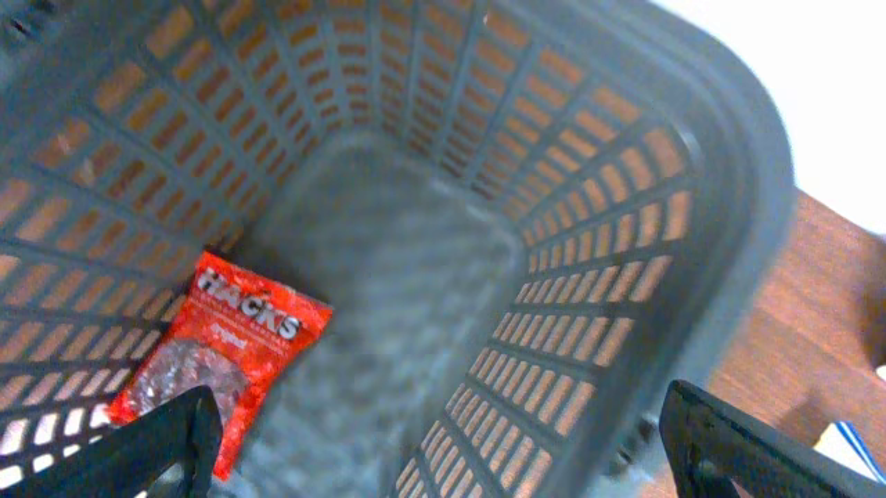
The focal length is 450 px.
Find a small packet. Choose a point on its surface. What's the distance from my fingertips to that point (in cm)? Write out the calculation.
Where the fingertips would meet: at (439, 408), depth: about 9.5 cm
Small packet: at (244, 325), depth: about 35.9 cm
Forward = object depth - fingertip depth = 35.9 - 9.5 = 26.4 cm
Right of the fingertips: about -15.9 cm
Down from the fingertips: about 2.7 cm
Distance = sqrt(forward^2 + right^2 + down^2) = sqrt(26.4^2 + (-15.9)^2 + 2.7^2) = 30.9 cm
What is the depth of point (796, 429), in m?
0.456
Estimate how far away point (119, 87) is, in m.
0.212
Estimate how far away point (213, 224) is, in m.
0.344
